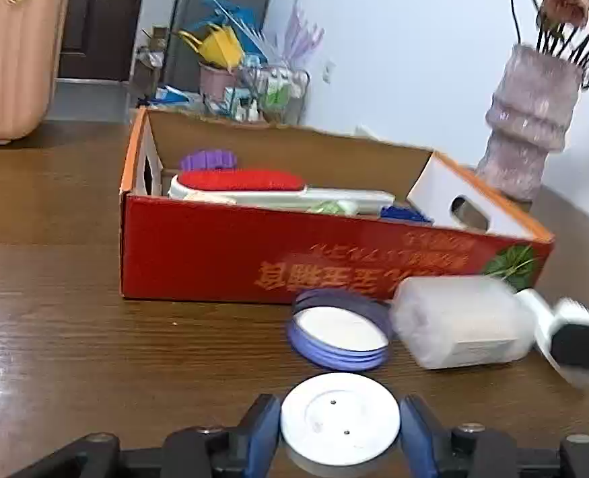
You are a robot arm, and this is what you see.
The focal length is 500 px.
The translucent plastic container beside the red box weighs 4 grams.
- How far back from the lens is the spot at (x=439, y=22)?
- 132.3 cm
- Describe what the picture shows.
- A gripper holds a round white disc over a brown wooden table, with a blue-rimmed lid, a translucent container, a red cardboard box of assorted items and a pink vase of flowers beyond it.
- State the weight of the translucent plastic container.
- The translucent plastic container weighs 4 grams.
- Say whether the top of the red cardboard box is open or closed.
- Open
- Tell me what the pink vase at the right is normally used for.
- It is normally used for holding and displaying flowers.
